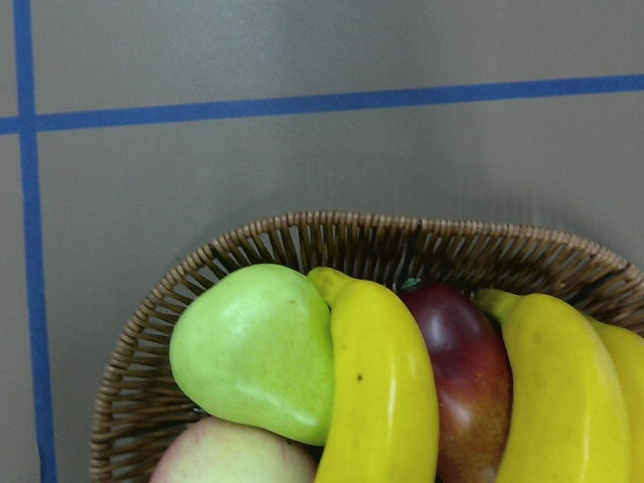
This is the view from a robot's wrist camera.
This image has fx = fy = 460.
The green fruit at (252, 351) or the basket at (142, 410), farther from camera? the basket
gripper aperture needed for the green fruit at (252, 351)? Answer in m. 0.070 metres
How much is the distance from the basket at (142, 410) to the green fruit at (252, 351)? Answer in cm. 8.9 centimetres
